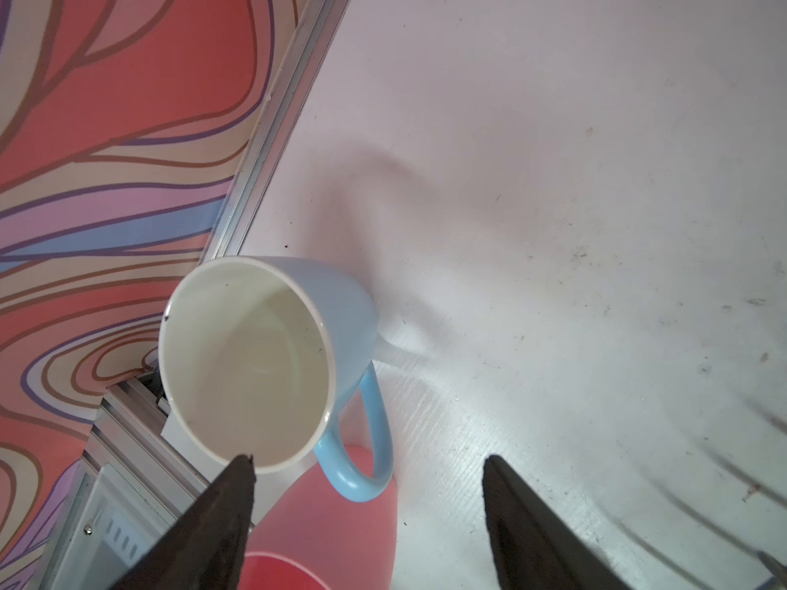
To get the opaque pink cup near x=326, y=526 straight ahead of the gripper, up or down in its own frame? down
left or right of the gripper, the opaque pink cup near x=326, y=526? left
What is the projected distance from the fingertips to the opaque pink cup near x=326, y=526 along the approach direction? about 1.2 in
